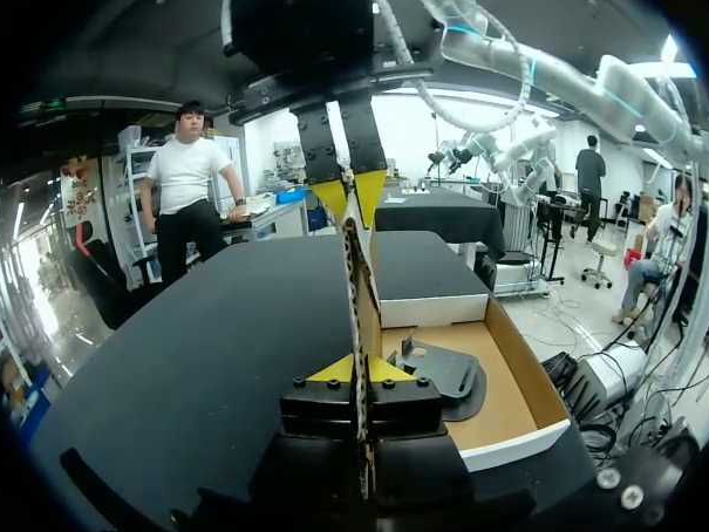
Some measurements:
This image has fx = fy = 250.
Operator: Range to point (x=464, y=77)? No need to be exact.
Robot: Around 121 inches.
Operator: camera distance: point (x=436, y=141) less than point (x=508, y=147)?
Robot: No.
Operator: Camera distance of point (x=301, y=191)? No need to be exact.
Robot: Around 80 inches.
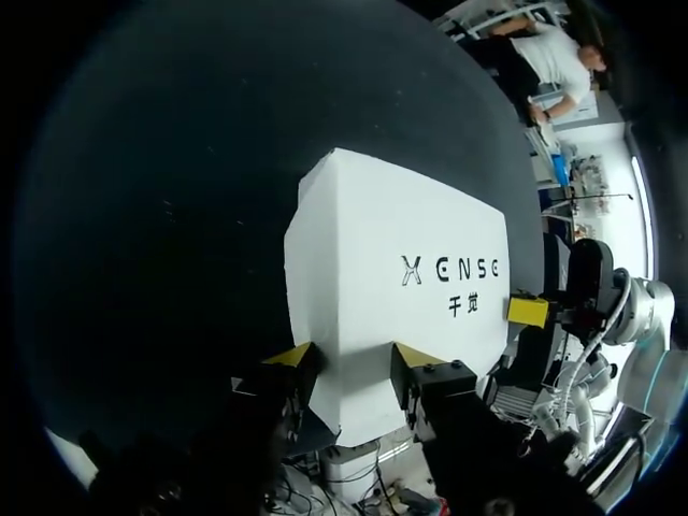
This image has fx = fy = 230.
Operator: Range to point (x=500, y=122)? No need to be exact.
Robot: Around 14 inches.
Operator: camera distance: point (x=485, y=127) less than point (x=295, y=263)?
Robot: No.
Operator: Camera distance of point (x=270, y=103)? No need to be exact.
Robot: Around 5 inches.
